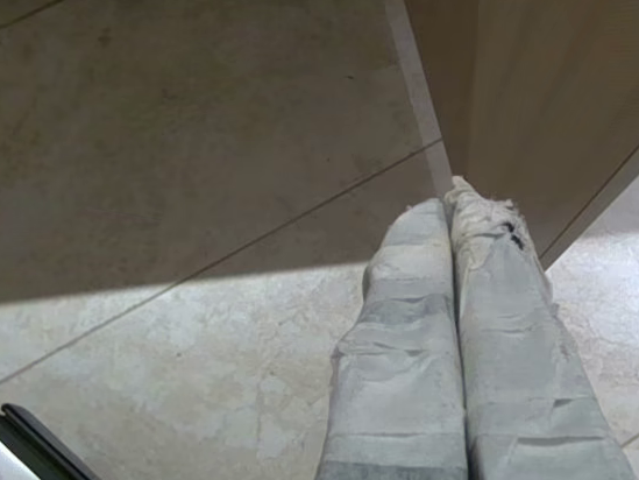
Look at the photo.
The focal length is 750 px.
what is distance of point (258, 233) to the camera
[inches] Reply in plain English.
Point (258, 233) lies at roughly 29in from the camera.

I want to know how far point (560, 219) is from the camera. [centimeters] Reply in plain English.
From the lens, point (560, 219) is about 43cm away.

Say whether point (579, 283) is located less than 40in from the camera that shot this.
yes

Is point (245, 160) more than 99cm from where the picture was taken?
no

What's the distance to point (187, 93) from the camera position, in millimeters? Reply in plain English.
Point (187, 93) lies at roughly 797mm from the camera.

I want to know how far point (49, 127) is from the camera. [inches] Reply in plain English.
Point (49, 127) sits 31in from the camera.

